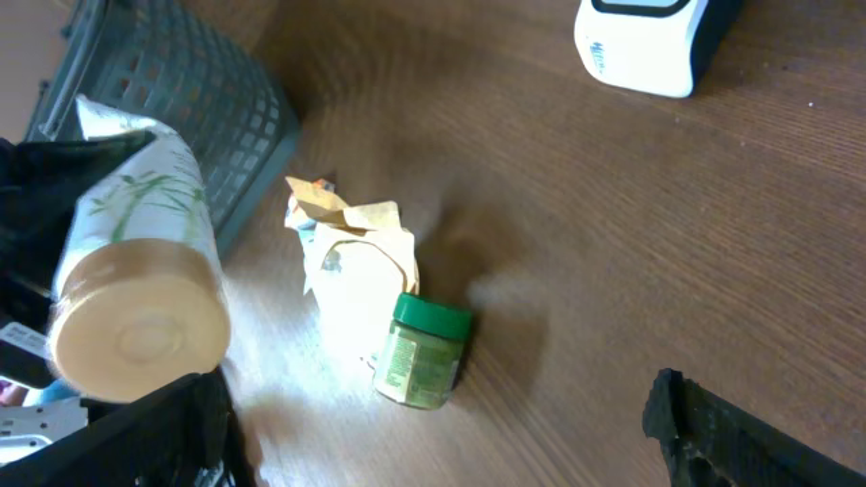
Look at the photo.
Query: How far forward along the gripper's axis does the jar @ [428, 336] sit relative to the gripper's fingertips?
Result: About 21.5 centimeters, forward only.
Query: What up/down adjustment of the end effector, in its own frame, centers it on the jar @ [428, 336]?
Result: You'd move 14.1 centimeters down.
